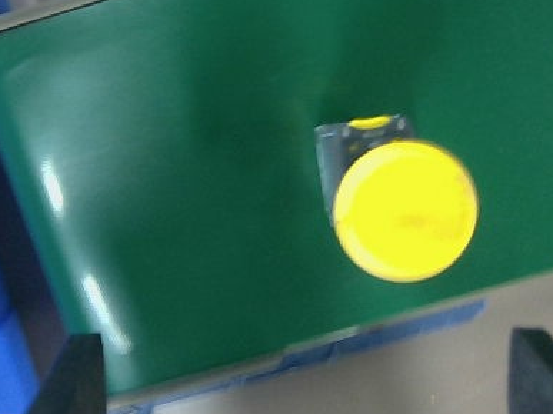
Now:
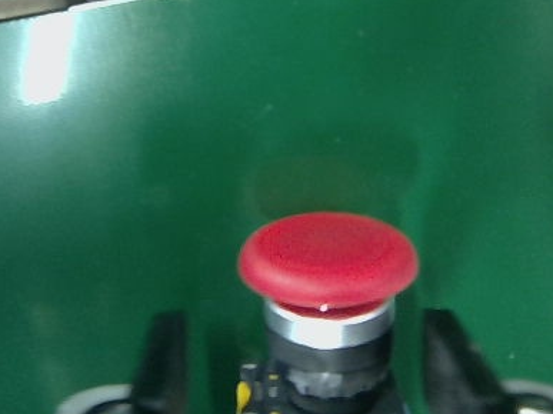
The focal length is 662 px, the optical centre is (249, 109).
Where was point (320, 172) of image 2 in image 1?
[330, 70]
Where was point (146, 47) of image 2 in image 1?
[210, 2]
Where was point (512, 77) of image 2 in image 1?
out of view
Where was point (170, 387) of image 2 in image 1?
on the gripper
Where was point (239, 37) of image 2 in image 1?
out of view
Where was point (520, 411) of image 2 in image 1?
on the gripper
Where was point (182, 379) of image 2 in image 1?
on the gripper
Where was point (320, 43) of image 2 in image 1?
out of view
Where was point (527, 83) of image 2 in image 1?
out of view
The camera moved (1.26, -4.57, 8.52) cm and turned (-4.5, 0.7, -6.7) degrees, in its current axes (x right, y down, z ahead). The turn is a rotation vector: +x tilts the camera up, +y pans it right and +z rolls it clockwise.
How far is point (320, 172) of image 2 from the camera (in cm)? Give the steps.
In image 1: (330, 70)
Lens distortion: small
With the camera's turn undone = (330, 70) rotated by (4.5, -0.7, 6.7) degrees = (329, 27)
Disparity in y = 27 - 172 = -145 px
Pixels from centre = 27 - 109 = -82 px
Depth = (focal length * move down - pixels from centre * move ahead) / disparity = (662 * (-4.57) - (-82) * 8.52) / (-145) = (-3025.34 - (-698.64)) / (-145) = -2326.7 / (-145) = 16.0 cm
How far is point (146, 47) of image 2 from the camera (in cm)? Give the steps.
In image 1: (210, 2)
Lens distortion: small
With the camera's turn undone = (210, 2) rotated by (4.5, -0.7, 6.7) degrees = (217, -57)
Disparity in y = -57 - 47 = -104 px
Pixels from centre = -57 - 109 = -166 px
Depth = (focal length * move down - pixels from centre * move ahead) / disparity = (662 * (-4.57) - (-166) * 8.52) / (-104) = (-3025.34 - (-1414.32)) / (-104) = -1611.02 / (-104) = 15.5 cm
